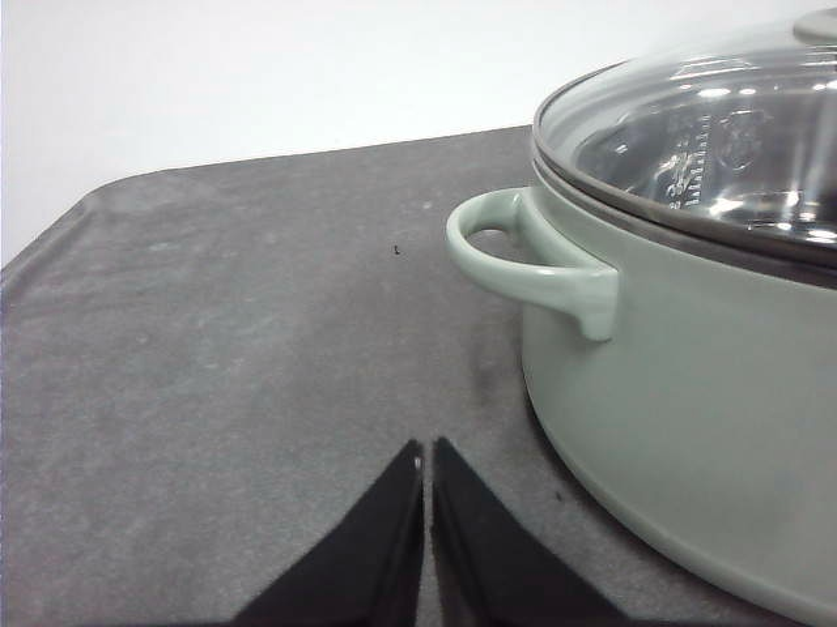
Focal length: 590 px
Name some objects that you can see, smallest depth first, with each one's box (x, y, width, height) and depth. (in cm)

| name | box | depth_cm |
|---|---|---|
| green pot | [446, 21, 391, 605] | 15.8 |
| glass pot lid | [534, 9, 303, 259] | 31.1 |

